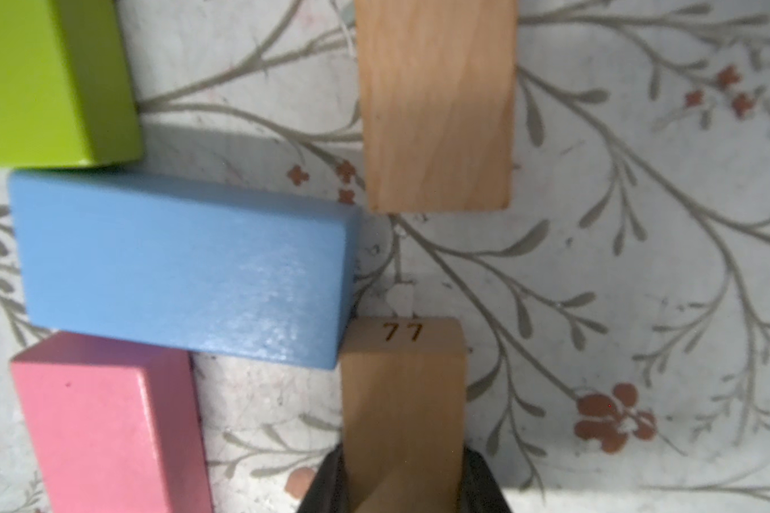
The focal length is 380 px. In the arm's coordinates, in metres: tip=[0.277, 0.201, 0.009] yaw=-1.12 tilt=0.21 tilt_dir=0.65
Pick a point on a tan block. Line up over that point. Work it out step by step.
Tan block: at (401, 392)
Spot straight below the gripper: (411, 472)
Error right in the image ≈ -0.002 m
Error up in the image ≈ 0.029 m
Image right, in the arm's axes = (cos(yaw), sin(yaw)) = (cos(-1.12), sin(-1.12)) = (0.436, -0.900)
Image up, in the arm's axes = (-sin(yaw), cos(yaw)) = (0.900, 0.436)
Move = error right * image right + error up * image up = -0.002 * (0.436, -0.900) + 0.029 * (0.900, 0.436) = (0.025, 0.014) m
New position = tip + move = (0.277, 0.201) + (0.025, 0.014) = (0.302, 0.215) m
Length of the move = sqrt(0.025^2 + 0.014^2) = 0.029 m
Already lined up (within 0.02 m)? 0.029 >= 0.02, so no
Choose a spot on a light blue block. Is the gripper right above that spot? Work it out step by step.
Light blue block: at (181, 268)
Spot straight below the gripper: (411, 472)
Error right in the image ≈ -0.041 m
Error up in the image ≈ 0.052 m
Image right, in the arm's axes = (cos(yaw), sin(yaw)) = (cos(-1.12), sin(-1.12)) = (0.436, -0.900)
Image up, in the arm's axes = (-sin(yaw), cos(yaw)) = (0.900, 0.436)
Move = error right * image right + error up * image up = -0.041 * (0.436, -0.900) + 0.052 * (0.900, 0.436) = (0.029, 0.060) m
New position = tip + move = (0.277, 0.201) + (0.029, 0.060) = (0.306, 0.261) m
Length of the move = sqrt(0.029^2 + 0.060^2) = 0.067 m
Lined up (within 0.02 m)? 0.067 >= 0.02, so no
